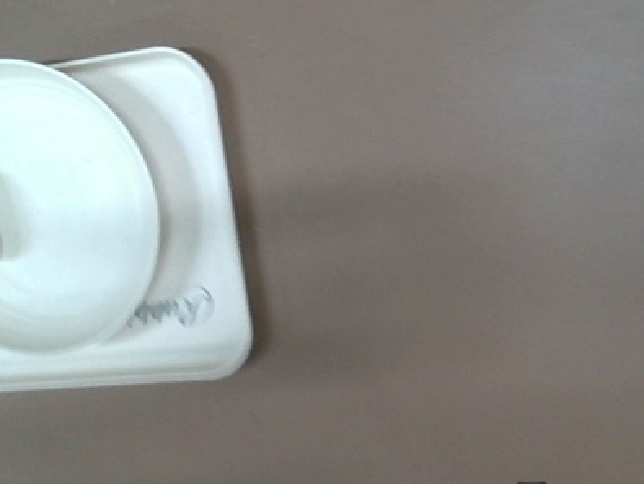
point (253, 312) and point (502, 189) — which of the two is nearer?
point (502, 189)

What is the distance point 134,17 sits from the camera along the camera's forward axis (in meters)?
0.413

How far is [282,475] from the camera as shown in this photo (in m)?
0.447

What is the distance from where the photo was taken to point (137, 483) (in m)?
0.475

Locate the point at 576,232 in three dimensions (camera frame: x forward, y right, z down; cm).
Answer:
(37.2, 15.4, -0.6)

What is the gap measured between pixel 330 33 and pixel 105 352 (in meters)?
0.266

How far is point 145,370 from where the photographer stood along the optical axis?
17.66 inches

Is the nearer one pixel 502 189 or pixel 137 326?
pixel 502 189

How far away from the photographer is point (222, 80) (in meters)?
0.407

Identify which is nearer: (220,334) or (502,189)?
(502,189)

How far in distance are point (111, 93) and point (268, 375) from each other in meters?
0.212

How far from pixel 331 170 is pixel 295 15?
0.095 metres

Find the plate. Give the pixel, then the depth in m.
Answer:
(51, 224), 0.445 m

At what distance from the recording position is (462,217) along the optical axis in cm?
38.7

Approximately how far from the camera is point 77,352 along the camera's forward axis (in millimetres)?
460

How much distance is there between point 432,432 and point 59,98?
330 millimetres

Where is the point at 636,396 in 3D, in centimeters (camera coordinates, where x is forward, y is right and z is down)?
(38.0, 19.9, 9.8)

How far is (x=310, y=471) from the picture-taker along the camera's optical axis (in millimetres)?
441
